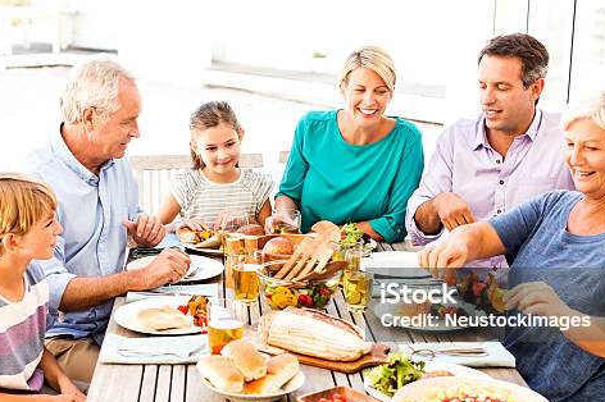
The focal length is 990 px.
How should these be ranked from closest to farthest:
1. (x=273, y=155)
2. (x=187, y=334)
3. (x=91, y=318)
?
1. (x=187, y=334)
2. (x=91, y=318)
3. (x=273, y=155)

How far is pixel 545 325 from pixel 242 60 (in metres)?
9.91

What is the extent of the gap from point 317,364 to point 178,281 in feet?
2.33

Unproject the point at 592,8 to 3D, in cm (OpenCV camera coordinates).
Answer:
(169, -112, 579)

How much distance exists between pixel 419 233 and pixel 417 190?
0.19m

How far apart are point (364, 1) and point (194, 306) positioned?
8059 mm

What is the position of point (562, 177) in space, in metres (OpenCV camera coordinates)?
(0.82, -0.08, 3.16)

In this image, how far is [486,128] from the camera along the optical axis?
128 inches

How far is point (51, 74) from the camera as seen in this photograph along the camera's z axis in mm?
12614

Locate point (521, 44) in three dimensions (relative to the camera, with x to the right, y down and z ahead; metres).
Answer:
(0.69, -0.50, 3.15)

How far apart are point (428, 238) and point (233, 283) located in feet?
3.25

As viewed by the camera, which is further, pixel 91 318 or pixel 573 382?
pixel 91 318

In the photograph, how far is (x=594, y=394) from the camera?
2.36m

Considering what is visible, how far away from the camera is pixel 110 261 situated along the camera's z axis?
2954mm

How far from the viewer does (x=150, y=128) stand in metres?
9.00

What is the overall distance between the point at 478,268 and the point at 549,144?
1.62 ft

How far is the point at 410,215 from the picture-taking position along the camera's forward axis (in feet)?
10.8

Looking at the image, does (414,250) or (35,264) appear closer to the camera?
(35,264)

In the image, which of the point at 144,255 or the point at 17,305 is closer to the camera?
the point at 17,305

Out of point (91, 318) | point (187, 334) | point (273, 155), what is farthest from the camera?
point (273, 155)

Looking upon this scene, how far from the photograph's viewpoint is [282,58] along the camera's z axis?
11.4 metres

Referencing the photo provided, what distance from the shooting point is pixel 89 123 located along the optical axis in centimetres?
286

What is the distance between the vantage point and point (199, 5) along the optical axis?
38.8 feet
